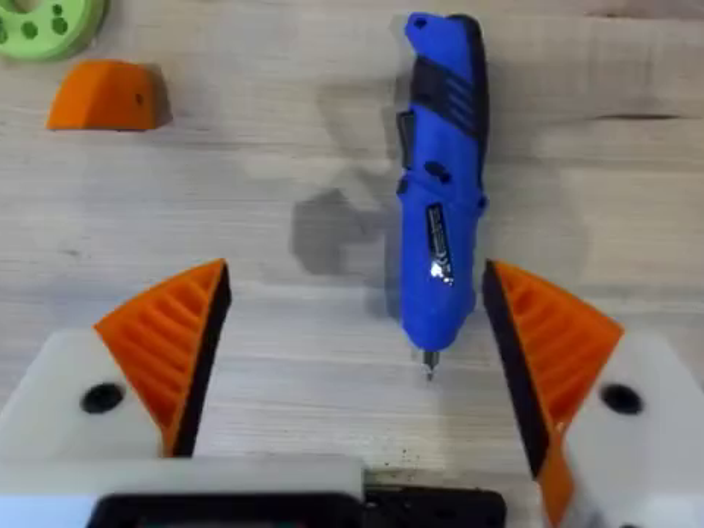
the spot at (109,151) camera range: 36 centimeters.
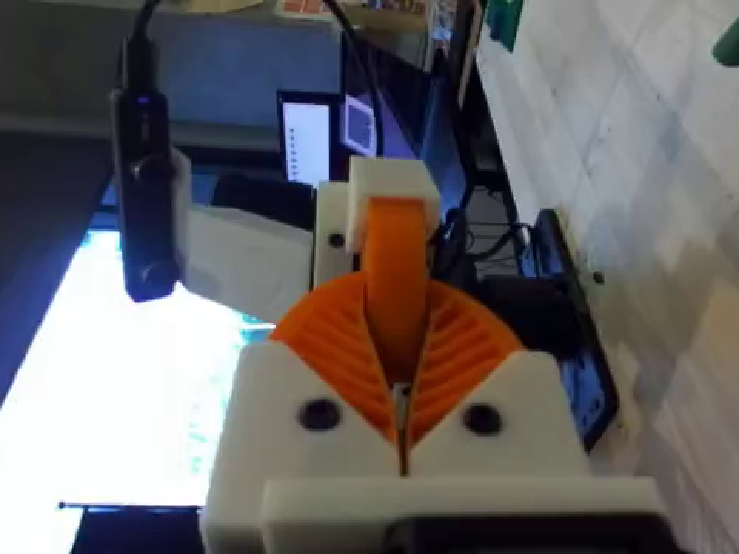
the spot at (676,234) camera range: 30 centimeters.
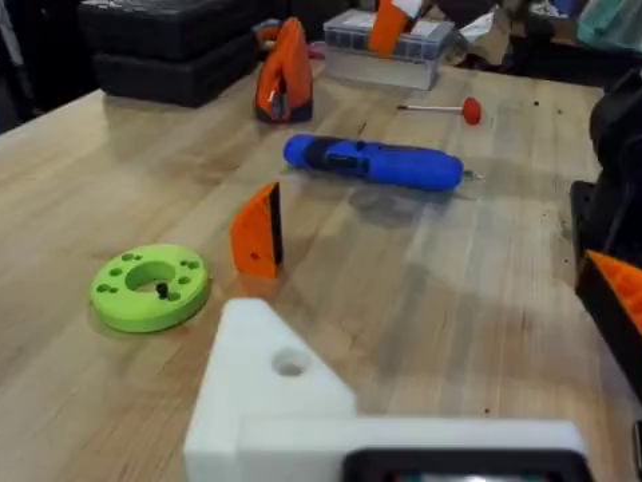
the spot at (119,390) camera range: 34 centimeters.
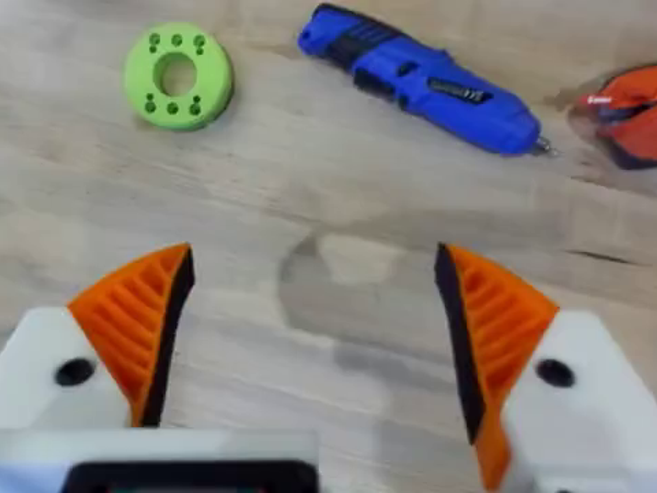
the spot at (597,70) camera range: 43 centimeters.
